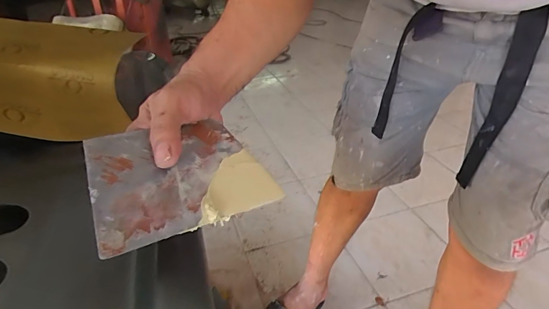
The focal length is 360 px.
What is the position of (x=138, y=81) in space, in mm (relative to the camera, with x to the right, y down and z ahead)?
(-214, -115, 573)

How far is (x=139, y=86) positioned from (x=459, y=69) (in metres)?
0.473

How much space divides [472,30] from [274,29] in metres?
0.264

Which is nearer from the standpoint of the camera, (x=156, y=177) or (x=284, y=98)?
(x=156, y=177)

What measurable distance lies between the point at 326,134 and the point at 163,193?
1832 mm

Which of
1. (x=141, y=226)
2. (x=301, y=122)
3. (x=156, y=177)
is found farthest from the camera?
(x=301, y=122)

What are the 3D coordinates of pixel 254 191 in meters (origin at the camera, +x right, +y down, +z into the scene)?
(-0.016, 0.030, 0.293)

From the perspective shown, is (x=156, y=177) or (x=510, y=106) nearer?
(x=156, y=177)

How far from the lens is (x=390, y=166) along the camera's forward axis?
0.647 m

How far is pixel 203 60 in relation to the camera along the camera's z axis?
14.43 inches

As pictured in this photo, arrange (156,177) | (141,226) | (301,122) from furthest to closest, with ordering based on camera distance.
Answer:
(301,122) → (156,177) → (141,226)

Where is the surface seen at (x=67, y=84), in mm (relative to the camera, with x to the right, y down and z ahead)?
(-267, -91, 470)

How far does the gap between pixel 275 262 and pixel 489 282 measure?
0.635 m

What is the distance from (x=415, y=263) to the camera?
1.065 m

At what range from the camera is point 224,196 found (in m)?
0.277

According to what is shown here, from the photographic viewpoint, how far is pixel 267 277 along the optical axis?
40.77 inches

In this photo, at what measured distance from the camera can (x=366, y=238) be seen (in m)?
1.155

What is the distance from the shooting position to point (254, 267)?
107.5 cm

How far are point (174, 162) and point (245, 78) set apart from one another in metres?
0.161

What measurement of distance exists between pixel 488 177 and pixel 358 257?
2.237ft

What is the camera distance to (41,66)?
454 mm

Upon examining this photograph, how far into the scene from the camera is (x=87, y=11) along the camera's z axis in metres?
2.109

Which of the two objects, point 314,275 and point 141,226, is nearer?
point 141,226
